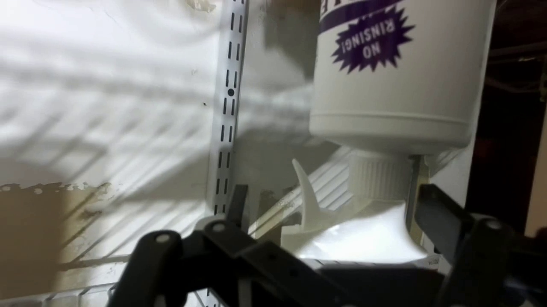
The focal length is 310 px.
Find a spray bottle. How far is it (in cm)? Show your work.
Location: (393, 94)
Edge pixels: (310, 113), (469, 140)
Apparent size = sqrt((469 - 310)^2 + (140 - 113)^2) = 161 px
Physical size: about 7.2 cm
Distance from the camera = focal length * physical size / apparent size = 310 * 7.2 / 161 = 13.9 cm
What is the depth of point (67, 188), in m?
0.303
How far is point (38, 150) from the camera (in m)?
0.288
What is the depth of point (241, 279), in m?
0.097
